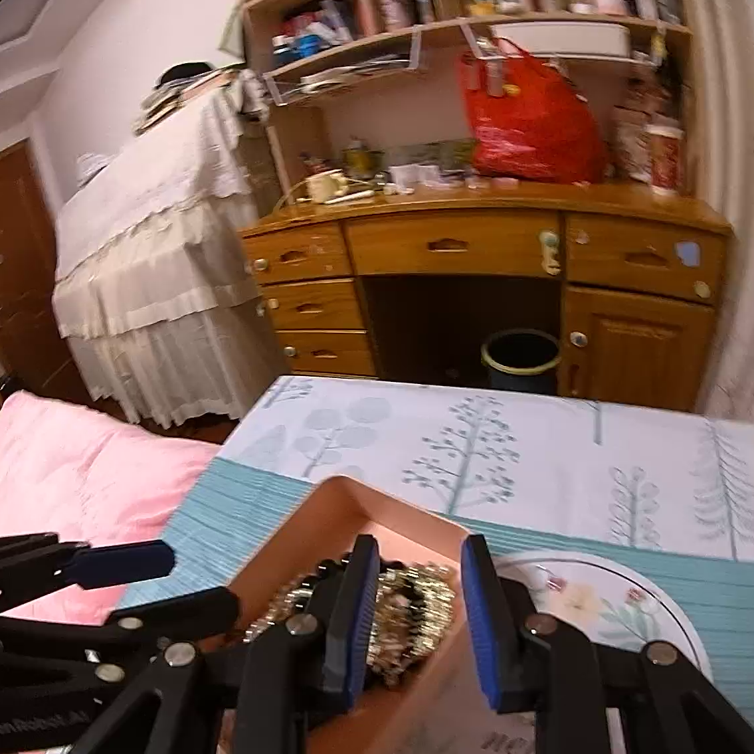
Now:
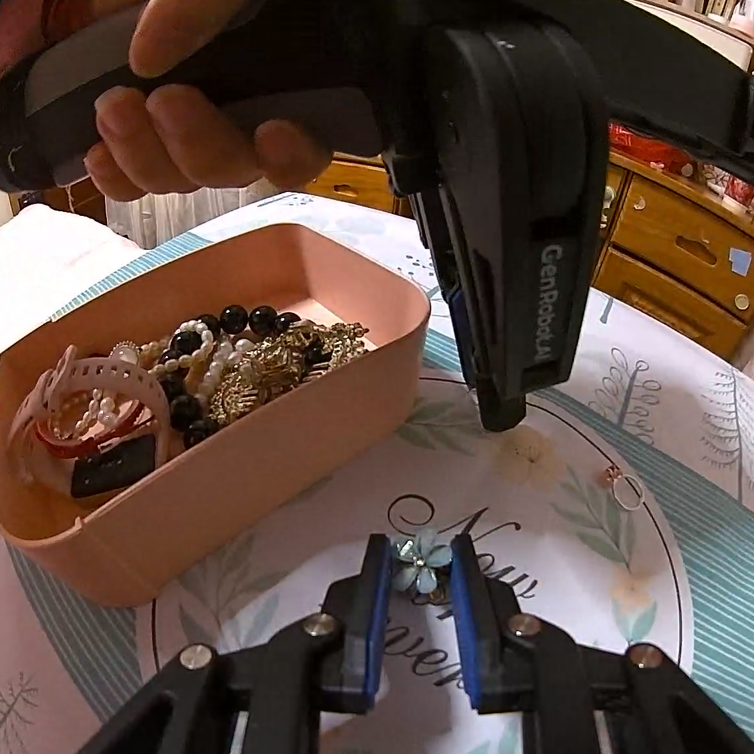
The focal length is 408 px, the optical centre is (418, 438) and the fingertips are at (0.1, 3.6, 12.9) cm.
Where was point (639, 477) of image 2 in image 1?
[654, 583]
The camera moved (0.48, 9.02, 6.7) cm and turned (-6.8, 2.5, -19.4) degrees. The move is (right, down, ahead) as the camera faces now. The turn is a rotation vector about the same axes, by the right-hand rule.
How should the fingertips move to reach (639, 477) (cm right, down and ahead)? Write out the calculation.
Same point in image 1: (654, 583)
Lens distortion: too large to triangulate
Depth by eye ≈ 16.5 cm
Right of the camera ≈ 10.0 cm
Down from the camera ≈ 1.8 cm
From the fingertips = (right, down, depth) − fingertips = (10.0, 1.8, 16.5) − (0.1, 3.6, 12.9) = (9.9, -1.8, 3.6) cm
Between the fingers? no
